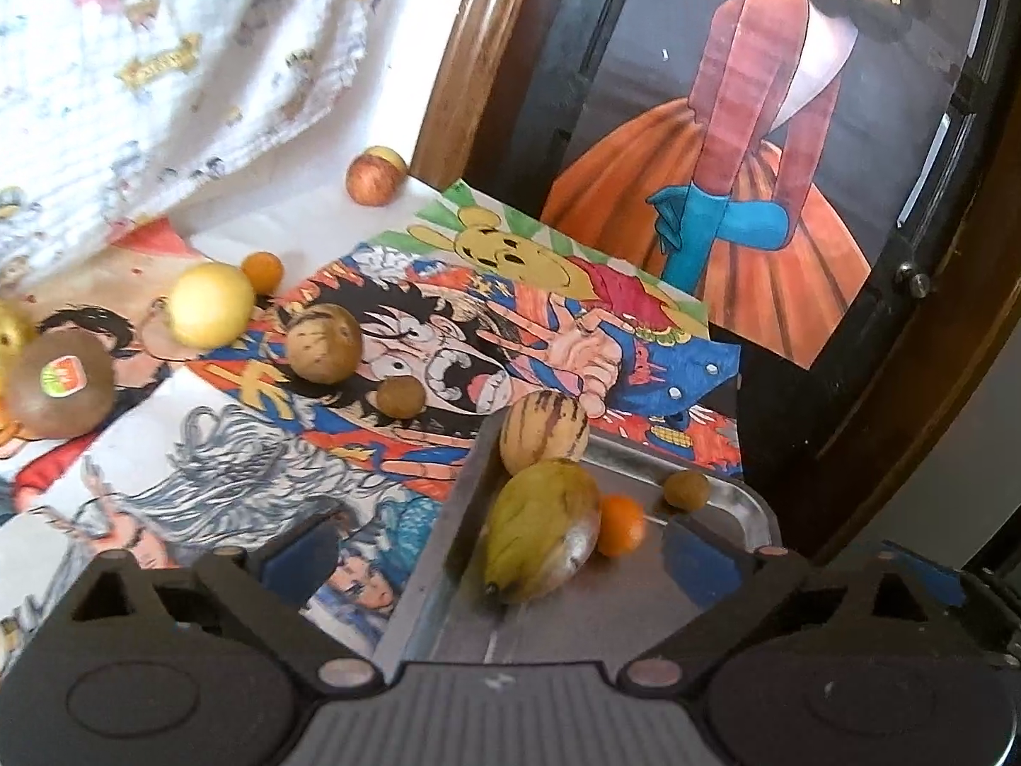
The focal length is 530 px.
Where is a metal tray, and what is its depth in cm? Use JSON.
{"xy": [755, 504], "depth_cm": 31.2}
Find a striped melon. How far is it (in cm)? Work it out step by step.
Position in the image: (544, 431)
Edge pixels: (499, 438), (587, 419)
Size in pixels = √((587 − 499)² + (438 − 419)²) = 90 px
Real size ≈ 4.8 cm
Distance from the camera = focal length × real size / size in pixels = 530 × 4.8 / 90 = 28.3 cm
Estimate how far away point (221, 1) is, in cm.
24.5
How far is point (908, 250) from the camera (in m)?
0.713
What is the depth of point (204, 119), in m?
0.317
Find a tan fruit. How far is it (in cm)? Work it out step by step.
Position in the image: (323, 343)
Edge pixels: (323, 304), (323, 386)
Size in pixels = 386 − 304 = 82 px
Real size ≈ 4.7 cm
Distance from the camera = focal length × real size / size in pixels = 530 × 4.7 / 82 = 30.4 cm
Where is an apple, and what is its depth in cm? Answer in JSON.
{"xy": [371, 180], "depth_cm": 54.1}
